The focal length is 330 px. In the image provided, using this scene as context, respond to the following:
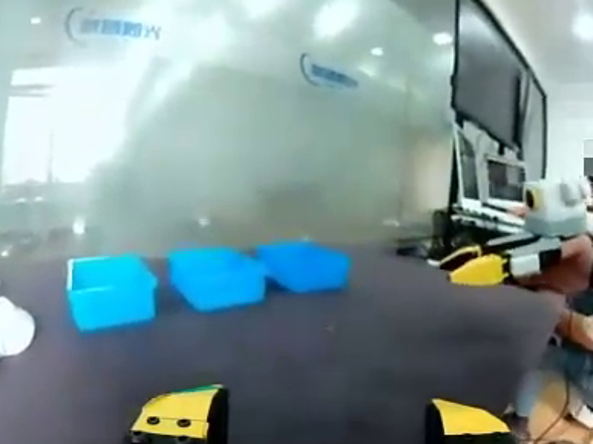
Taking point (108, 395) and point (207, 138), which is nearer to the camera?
point (108, 395)

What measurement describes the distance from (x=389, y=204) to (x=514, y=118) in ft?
2.02

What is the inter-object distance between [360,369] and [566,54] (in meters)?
3.32

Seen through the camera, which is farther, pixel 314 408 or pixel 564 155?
pixel 564 155

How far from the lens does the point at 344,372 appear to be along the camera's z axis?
292mm

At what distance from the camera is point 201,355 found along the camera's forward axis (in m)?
0.31

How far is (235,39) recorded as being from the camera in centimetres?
73.2

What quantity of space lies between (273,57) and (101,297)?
0.74 meters

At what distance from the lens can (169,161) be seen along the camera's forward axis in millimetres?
700

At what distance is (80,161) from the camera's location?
0.57 meters

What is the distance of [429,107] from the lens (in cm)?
128.4

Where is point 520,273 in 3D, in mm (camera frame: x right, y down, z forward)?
(230, 48, 276)

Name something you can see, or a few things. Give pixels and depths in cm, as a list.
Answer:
- dark worktop (334,362): 31.3 cm

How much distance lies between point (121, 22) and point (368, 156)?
873mm

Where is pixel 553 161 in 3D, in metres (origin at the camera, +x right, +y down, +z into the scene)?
(2.773, -0.756, 2.702)

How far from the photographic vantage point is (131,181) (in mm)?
652

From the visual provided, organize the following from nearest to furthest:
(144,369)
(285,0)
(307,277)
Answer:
(144,369)
(307,277)
(285,0)

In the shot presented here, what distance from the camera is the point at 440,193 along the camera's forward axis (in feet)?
4.73
